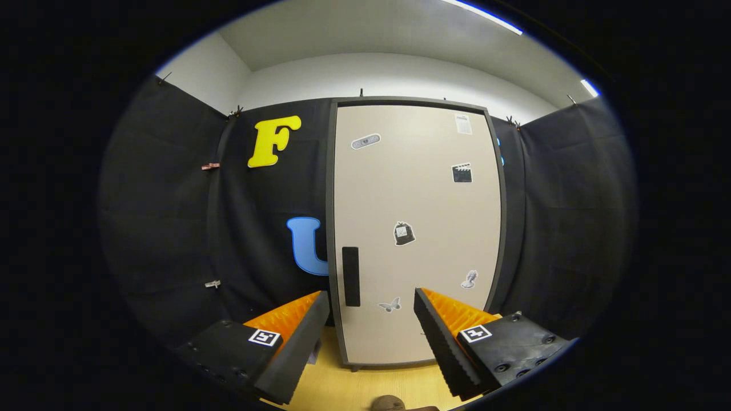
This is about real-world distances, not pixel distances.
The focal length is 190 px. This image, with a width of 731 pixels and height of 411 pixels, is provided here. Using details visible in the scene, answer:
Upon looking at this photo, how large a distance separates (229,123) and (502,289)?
80.86 inches

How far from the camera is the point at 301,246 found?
787 mm

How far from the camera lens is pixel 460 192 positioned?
361 millimetres

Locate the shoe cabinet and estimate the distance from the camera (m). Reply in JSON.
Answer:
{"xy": [417, 228], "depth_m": 0.368}

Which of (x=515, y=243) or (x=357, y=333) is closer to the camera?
(x=357, y=333)

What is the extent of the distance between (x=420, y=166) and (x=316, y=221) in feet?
1.88

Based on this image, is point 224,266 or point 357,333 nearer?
point 357,333

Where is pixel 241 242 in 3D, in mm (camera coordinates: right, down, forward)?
(-624, 165, 736)

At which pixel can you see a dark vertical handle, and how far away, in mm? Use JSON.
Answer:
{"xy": [350, 276], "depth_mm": 379}

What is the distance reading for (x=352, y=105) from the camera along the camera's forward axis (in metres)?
0.37

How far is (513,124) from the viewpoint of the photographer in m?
0.84

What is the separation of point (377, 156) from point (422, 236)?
209 millimetres

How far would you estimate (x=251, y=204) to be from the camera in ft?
2.51

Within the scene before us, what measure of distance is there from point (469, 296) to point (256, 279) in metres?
0.89

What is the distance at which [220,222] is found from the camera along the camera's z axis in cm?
71.6

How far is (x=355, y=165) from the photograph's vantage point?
0.37m

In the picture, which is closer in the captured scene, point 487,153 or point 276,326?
point 276,326

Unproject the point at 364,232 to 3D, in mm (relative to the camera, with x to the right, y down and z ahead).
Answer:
(-14, 45, 374)

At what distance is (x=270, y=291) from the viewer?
0.74 metres
